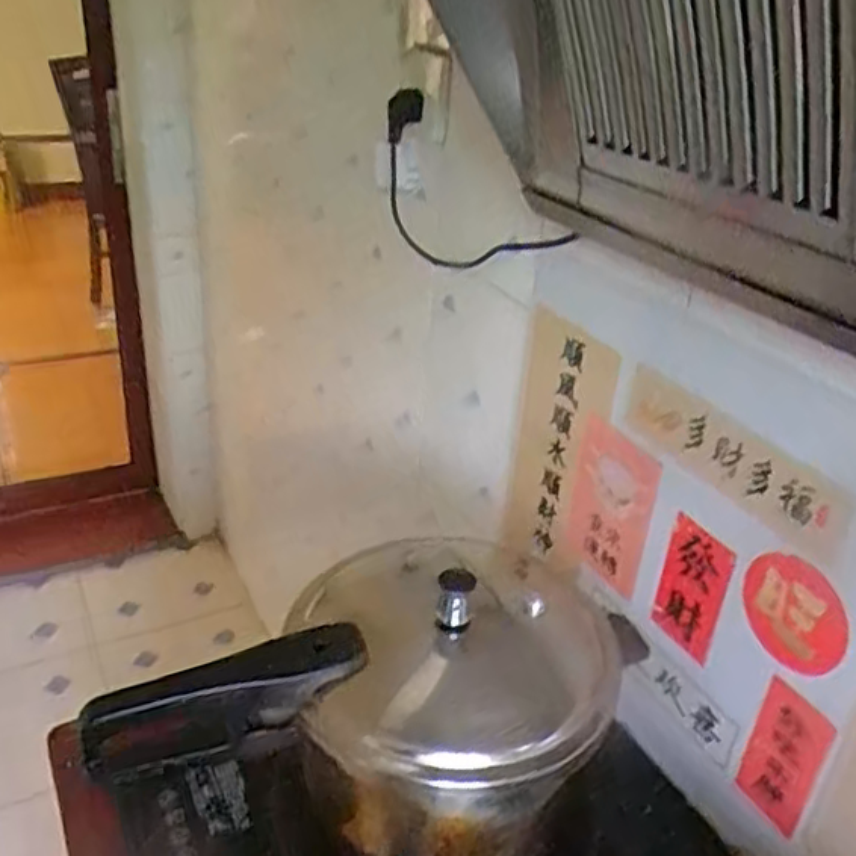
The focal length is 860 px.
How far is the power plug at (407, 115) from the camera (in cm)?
95.7
